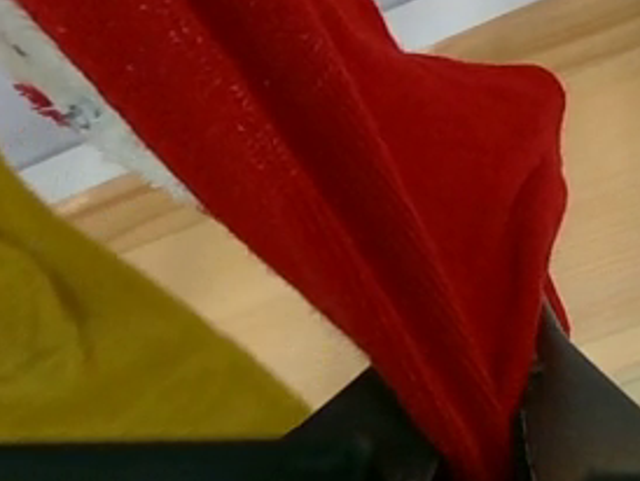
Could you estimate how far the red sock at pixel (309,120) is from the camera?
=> 8.2 centimeters
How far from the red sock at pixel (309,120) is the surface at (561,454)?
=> 3.6 centimeters
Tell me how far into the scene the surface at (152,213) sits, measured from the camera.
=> 59.3 centimeters
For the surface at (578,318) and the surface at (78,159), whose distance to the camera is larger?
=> The surface at (78,159)
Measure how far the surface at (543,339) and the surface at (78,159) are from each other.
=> 67.2 centimeters
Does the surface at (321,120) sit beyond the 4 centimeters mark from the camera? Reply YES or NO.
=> YES
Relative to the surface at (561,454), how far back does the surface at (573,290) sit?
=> 34.2 centimeters
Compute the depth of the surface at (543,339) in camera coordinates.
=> 10.6 centimeters
